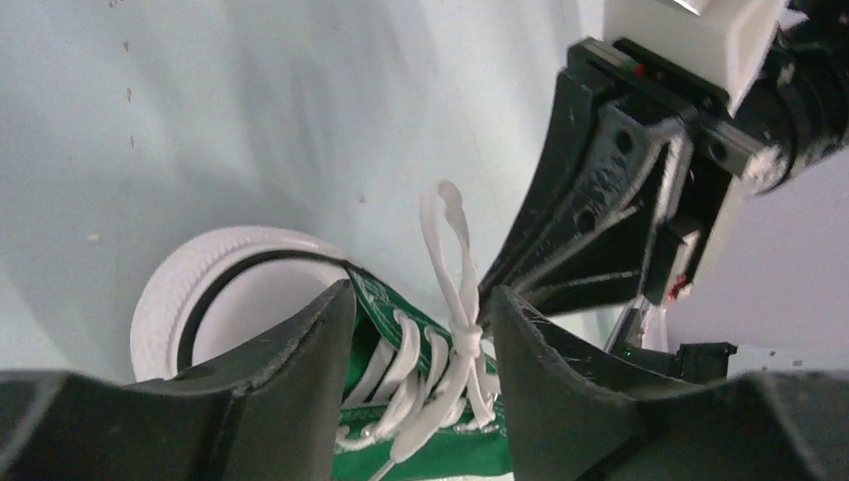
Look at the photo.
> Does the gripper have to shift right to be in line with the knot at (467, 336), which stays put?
Yes
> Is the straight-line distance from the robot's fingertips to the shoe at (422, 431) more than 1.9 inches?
Yes
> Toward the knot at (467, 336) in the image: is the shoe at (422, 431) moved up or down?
up
